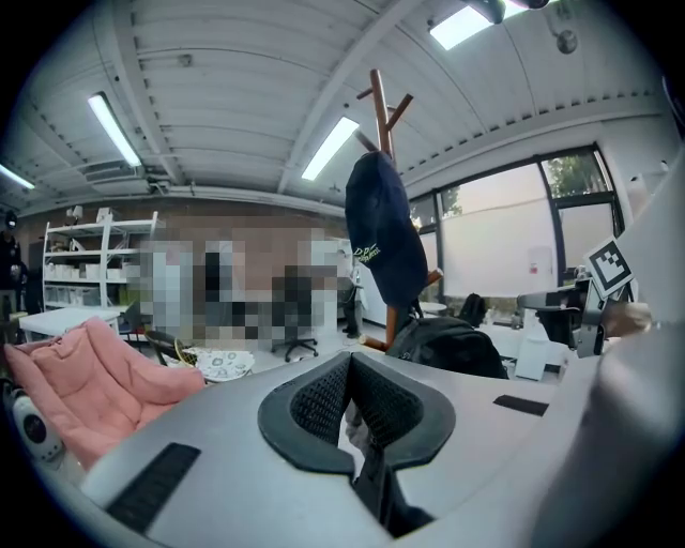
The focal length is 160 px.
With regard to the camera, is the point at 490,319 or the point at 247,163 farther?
the point at 247,163

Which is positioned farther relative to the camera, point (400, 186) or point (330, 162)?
point (330, 162)

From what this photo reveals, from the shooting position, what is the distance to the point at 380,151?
0.23m

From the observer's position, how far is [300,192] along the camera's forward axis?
3.16 m

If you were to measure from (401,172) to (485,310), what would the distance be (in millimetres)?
2636

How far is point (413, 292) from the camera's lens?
0.818 feet

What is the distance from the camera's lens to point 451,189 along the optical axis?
7.466ft

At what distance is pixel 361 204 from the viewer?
0.28m

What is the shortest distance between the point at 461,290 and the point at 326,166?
9.712 feet

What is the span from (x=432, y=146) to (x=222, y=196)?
3.48 meters

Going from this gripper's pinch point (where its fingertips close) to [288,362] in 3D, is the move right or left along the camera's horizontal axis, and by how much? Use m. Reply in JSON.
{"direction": "left", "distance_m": 0.710}

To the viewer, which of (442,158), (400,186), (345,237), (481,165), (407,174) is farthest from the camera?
(345,237)

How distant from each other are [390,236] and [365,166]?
138mm

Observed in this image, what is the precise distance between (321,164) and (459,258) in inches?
96.39

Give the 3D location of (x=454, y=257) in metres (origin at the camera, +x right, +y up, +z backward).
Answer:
(1.749, 0.257, -2.316)

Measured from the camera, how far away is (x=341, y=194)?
337.2 centimetres

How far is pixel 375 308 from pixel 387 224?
3.36m

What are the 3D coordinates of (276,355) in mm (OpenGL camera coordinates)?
(-919, -1105, -1931)

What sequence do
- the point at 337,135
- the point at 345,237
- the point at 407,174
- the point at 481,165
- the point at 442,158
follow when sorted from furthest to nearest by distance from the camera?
the point at 345,237 > the point at 407,174 > the point at 442,158 > the point at 481,165 > the point at 337,135

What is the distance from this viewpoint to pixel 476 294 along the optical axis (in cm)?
188.6

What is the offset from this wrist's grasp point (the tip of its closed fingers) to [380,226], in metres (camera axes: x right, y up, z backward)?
(0.045, 0.125, -0.127)

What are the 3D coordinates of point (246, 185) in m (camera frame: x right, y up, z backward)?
(-1.900, 1.689, -2.609)

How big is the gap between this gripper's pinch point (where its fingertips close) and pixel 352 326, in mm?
2851

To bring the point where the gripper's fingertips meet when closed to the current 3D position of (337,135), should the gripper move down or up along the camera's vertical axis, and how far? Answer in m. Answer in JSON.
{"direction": "up", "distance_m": 1.490}

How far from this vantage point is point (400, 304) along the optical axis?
0.27 meters

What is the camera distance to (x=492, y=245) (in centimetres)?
179.7

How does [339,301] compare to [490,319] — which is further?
[339,301]
